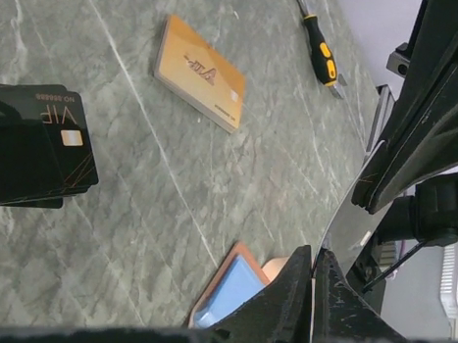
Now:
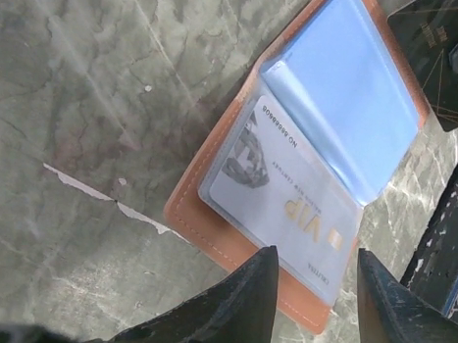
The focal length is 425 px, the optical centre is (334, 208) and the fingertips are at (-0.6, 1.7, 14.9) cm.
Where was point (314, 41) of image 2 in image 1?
[225, 295]
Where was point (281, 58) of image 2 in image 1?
[208, 310]
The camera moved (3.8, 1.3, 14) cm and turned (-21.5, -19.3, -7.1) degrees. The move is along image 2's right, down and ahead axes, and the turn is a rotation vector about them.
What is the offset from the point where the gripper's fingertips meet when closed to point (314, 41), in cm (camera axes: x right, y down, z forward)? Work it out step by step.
Same point in image 1: (225, 295)
Lens distortion: small
Corrected for the turn = (225, 295) rotated by (21.5, 19.3, 7.1) degrees = (372, 127)
Shift in y = 127 - 41 = 86 px
Pixels from centre = 127 - 208 = -81 px
Depth = (focal length * move down - pixels from centre * move ahead) / shift = (425 * 1.3 - (-81) * 14) / 86 = (552.5 - (-1134)) / 86 = 1686.5 / 86 = 19.6 cm
Right of the camera = (x - centre x) * depth / focal length = (314 - 334) * 19.6 / 425 = -0.9 cm
Down from the camera = (y - centre y) * depth / focal length = (41 - 208) * 19.6 / 425 = -7.7 cm
Offset = (right, down, depth) - fingertips = (-0.9, -7.7, 19.6) - (-0.6, 1.7, 14.9) = (-0.3, -9.4, 4.7) cm
Would closing now pinch that exact spot? no
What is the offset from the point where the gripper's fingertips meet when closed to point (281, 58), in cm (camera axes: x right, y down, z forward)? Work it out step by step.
Same point in image 1: (208, 310)
Lens distortion: small
Corrected for the turn = (208, 310) rotated by (21.5, 19.3, 7.1) degrees = (355, 140)
Shift in y = 140 - 58 = 82 px
Pixels from centre = 140 - 208 = -68 px
Depth = (focal length * move down - pixels from centre * move ahead) / shift = (425 * 1.3 - (-68) * 14) / 82 = (552.5 - (-952)) / 82 = 1504.5 / 82 = 18.3 cm
Right of the camera = (x - centre x) * depth / focal length = (281 - 334) * 18.3 / 425 = -2.3 cm
Down from the camera = (y - centre y) * depth / focal length = (58 - 208) * 18.3 / 425 = -6.5 cm
Offset = (right, down, depth) - fingertips = (-2.3, -6.5, 18.3) - (-0.6, 1.7, 14.9) = (-1.7, -8.2, 3.4) cm
Would closing now pinch that exact spot? no
